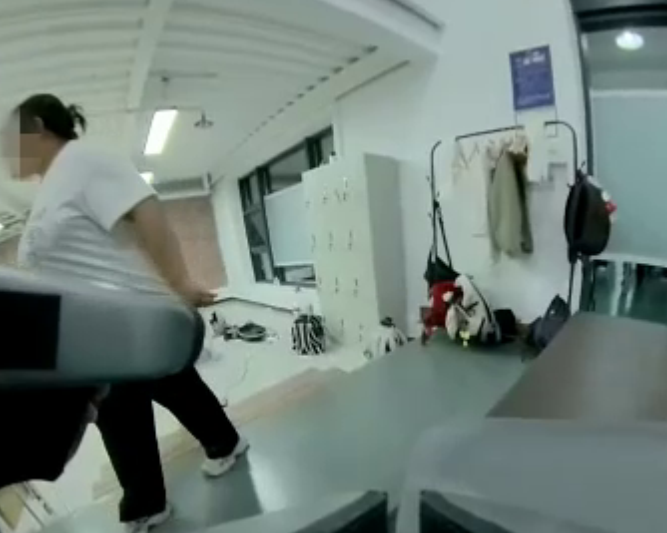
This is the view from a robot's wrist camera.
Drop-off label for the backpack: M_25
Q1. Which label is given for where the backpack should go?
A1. M_25

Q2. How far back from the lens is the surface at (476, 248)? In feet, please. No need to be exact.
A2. Somewhere near 7 ft.

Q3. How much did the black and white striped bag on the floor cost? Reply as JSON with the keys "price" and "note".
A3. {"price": null, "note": "The photo doesn't show what the bag cost."}

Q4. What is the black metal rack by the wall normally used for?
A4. It is normally used for hanging up clothes and bags.

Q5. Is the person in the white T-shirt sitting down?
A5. No, they're on their feet.

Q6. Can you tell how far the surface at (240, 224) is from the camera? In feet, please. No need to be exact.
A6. Somewhere near 21 ft.

